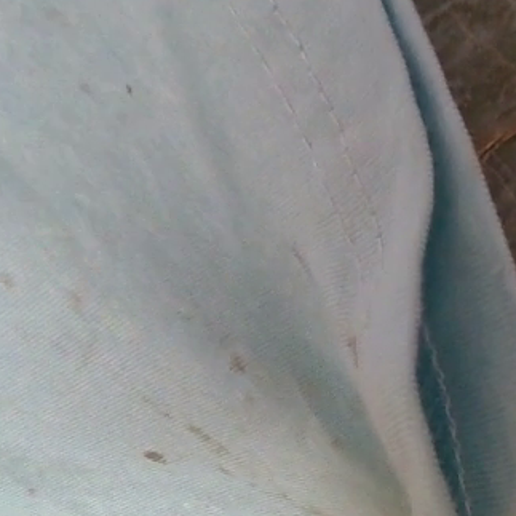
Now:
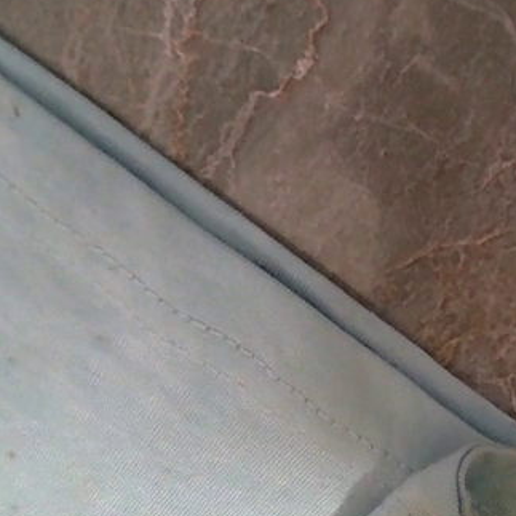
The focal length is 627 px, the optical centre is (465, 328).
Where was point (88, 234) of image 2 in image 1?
out of view
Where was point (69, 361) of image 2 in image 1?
out of view
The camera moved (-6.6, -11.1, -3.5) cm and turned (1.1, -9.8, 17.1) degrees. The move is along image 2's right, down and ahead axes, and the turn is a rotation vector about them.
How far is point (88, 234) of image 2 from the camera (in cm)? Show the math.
In image 1: out of view, so can't triangulate
Depth by eye ≈ 9.4 cm
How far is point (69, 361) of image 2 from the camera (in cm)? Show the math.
In image 1: out of view, so can't triangulate
Depth by eye ≈ 10.4 cm
